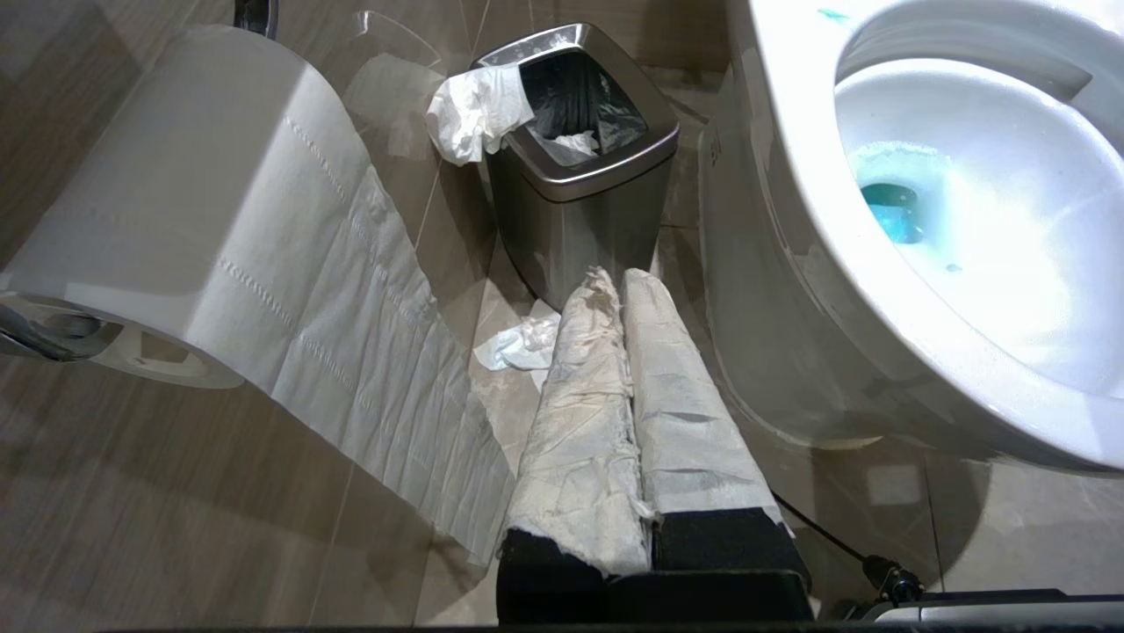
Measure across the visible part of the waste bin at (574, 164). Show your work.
Physical span ~ 21.6 cm
Opposite edges: (491, 180), (676, 146)
Apparent span = sqrt((676 - 491)**2 + (180 - 146)**2) = 188 px
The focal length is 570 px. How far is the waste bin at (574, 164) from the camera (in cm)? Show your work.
Depth = focal length * physical span / apparent span = 570 * 21.6 / 188 = 65.5 cm
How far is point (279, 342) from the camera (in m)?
0.178
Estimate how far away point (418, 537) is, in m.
0.637
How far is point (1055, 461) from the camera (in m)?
0.323
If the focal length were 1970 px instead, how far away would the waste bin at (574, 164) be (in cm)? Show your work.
Depth = focal length * physical span / apparent span = 1970 * 21.6 / 188 = 226.3 cm
